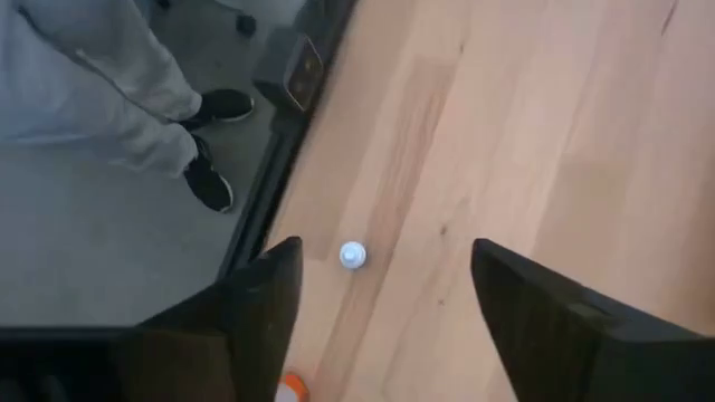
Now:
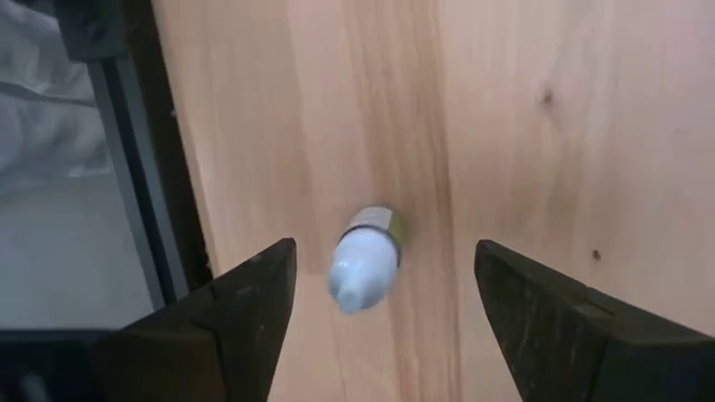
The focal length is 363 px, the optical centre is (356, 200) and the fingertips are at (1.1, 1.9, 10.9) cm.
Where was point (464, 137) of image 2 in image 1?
[406, 237]
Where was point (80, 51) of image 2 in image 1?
[276, 127]
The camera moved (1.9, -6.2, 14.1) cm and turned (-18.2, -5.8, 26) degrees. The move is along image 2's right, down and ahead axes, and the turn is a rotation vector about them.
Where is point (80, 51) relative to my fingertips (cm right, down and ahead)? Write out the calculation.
Match in image 1: (276, 127)
Lens distortion: small
With the camera's turn undone = (276, 127) rotated by (18.2, 5.8, -26) degrees = (254, 42)
Shift in x = 254 - 80 = 174 px
Pixels from centre = 254 - 356 = -102 px
Depth = (focal length · move right - pixels from centre · move ahead) / shift = (363 · 1.9 - (-102) · 14.1) / 174 = (689.7 - (-1438.2)) / 174 = 2127.9 / 174 = 12.2 cm
Right of the camera ≈ -9.4 cm
Down from the camera ≈ -5.1 cm
Offset = (right, down, depth) - fingertips = (-9.4, -5.1, 12.2) - (1.1, 1.9, 10.9) = (-10.5, -7.0, 1.3) cm
Is that point where the fingertips would close? no
